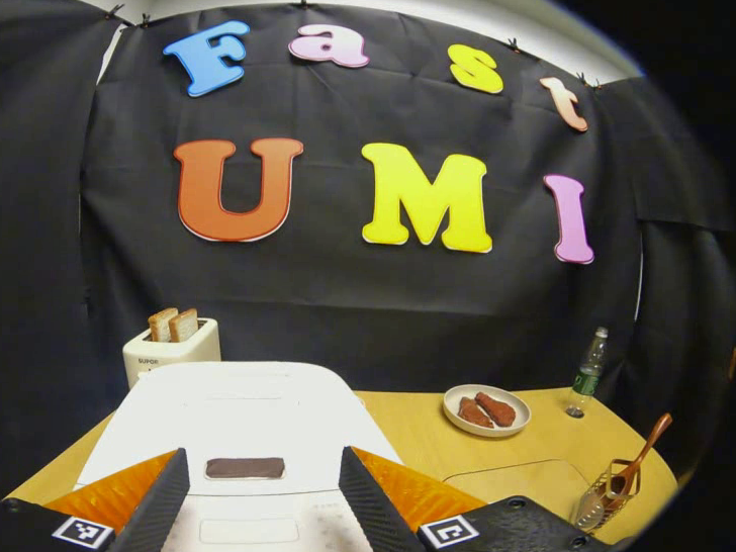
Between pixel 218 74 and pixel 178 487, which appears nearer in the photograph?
pixel 178 487

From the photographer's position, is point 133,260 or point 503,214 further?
point 503,214

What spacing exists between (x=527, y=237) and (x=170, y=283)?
887 millimetres

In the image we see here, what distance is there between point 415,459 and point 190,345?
39.8 centimetres

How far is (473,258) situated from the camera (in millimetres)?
763

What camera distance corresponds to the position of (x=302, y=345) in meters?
0.706

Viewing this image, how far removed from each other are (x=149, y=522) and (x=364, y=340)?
0.686 m

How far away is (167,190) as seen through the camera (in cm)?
62.8

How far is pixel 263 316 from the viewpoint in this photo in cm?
68.3

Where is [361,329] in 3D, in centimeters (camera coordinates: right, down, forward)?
(-1.3, 13.6, 72.9)

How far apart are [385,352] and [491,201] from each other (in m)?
0.500

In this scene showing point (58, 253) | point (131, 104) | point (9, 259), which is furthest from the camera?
point (131, 104)

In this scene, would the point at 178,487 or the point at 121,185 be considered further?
the point at 121,185

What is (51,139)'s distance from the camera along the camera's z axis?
0.403 m

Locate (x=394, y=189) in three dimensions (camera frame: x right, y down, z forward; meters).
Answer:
(0.071, -0.226, 0.730)

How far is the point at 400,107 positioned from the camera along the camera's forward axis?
721 mm

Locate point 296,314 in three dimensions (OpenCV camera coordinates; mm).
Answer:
(-157, 98, 699)

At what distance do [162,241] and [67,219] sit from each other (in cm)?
25.5

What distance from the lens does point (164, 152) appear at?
622mm

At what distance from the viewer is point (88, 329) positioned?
1.800 ft

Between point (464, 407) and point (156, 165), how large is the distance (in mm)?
911

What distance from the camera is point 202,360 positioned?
0.450 metres

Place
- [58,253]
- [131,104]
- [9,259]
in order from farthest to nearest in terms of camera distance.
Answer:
[131,104] > [58,253] > [9,259]
